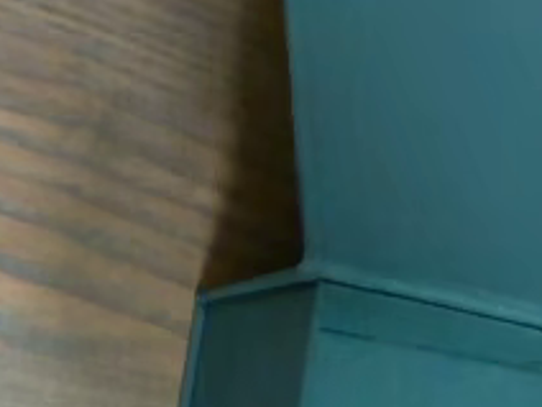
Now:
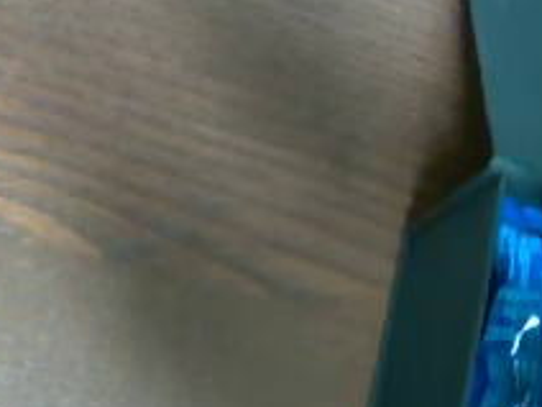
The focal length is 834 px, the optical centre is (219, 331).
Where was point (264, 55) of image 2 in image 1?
out of view
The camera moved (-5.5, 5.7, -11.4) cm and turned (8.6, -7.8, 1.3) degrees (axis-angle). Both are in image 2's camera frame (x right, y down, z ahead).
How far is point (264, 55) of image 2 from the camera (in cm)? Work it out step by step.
In image 1: out of view, so can't triangulate
Depth ≈ 38.3 cm
